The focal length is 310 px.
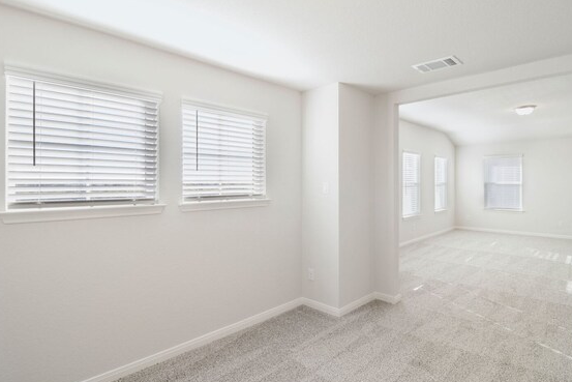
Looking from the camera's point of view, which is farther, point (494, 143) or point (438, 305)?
point (494, 143)

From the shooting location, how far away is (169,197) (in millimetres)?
2660

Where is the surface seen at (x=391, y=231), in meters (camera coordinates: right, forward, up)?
(1.26, 3.65, -0.48)

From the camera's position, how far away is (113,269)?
2363 mm

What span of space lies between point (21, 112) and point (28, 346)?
4.79ft

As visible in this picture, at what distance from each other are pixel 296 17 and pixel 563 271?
219 inches

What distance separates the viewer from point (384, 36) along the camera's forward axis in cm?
225

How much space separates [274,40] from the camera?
7.75 ft

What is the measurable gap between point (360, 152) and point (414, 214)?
12.8ft

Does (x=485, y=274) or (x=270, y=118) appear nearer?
(x=270, y=118)

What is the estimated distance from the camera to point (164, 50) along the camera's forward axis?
102 inches

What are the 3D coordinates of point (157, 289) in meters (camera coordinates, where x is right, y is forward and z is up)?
(-1.02, 2.58, -0.79)

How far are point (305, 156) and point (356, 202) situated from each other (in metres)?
0.79

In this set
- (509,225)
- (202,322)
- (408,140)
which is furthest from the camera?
(509,225)

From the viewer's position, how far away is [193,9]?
1961mm

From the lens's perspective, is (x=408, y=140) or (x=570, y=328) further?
(x=408, y=140)

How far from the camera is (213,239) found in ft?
9.61

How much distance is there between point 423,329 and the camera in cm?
296

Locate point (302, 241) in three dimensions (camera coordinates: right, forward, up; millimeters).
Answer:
(203, 3682, -595)

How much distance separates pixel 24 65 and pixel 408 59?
2.78 m

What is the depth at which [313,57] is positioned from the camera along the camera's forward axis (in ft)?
8.70

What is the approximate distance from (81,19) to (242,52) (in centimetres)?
110

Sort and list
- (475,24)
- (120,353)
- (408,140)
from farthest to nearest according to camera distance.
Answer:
(408,140) > (120,353) > (475,24)
